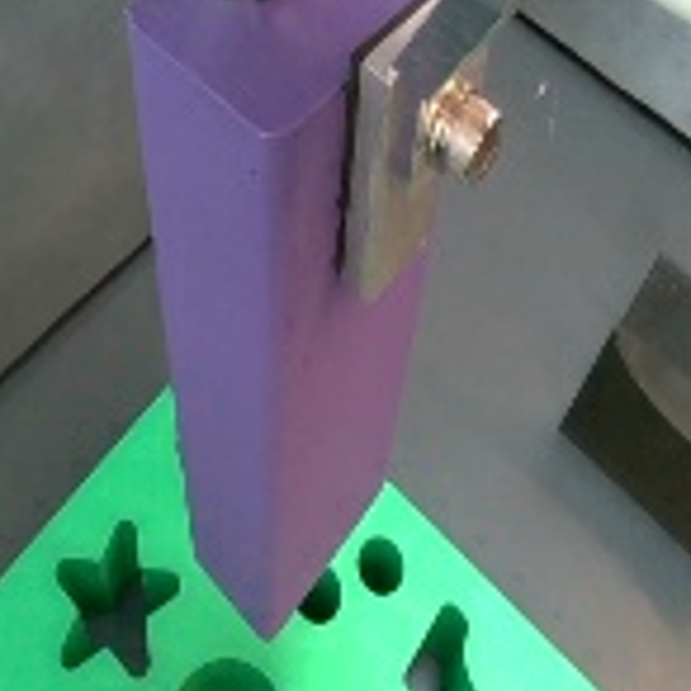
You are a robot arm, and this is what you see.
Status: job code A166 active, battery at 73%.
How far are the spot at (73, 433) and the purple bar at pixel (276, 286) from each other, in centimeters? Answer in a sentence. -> I'd say 30.6 cm.
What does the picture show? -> A long purple bar with a metal plate on its side is seen above a green board with cut-outs, on a grey surface.
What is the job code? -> The job code is A166.
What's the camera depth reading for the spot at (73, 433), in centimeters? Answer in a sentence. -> I'd say 40.6 cm.
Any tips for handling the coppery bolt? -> Turn it gently and avoid overtightening it.
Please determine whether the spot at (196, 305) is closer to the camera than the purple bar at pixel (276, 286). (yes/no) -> no
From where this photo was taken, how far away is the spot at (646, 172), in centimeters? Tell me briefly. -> About 55.9 cm from the camera.
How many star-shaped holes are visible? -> One
